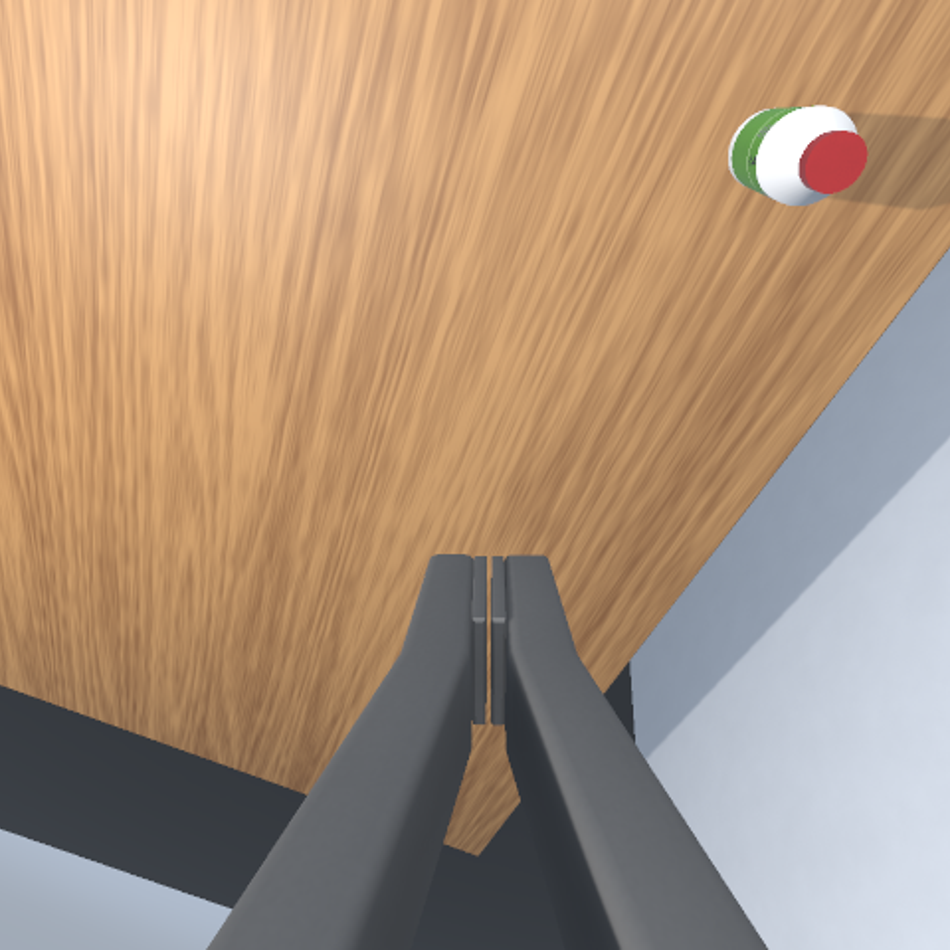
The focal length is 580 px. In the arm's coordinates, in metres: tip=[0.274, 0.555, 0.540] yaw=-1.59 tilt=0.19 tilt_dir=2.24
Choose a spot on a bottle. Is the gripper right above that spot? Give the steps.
Bottle: at (796, 153)
Spot straight below the gripper: (569, 229)
Offset right in the image ≈ 0.128 m
Offset up in the image ≈ 0.063 m
Image right, in the arm's axes = (cos(yaw), sin(yaw)) = (cos(-1.59), sin(-1.59)) = (-0.019, -1.000)
Image up, in the arm's axes = (-sin(yaw), cos(yaw)) = (1.000, -0.019)
Move = offset right × image right + offset up × image up = 0.128 × (-0.019, -1.000) + 0.063 × (1.000, -0.019) = (0.061, -0.129) m
Target = tip + move = (0.274, 0.555) + (0.061, -0.129) = (0.335, 0.426) m
Length of the move = √(0.061² + (-0.129)²) = 0.143 m
Lined up (within 0.02 m)? 0.143 ≥ 0.02, so no
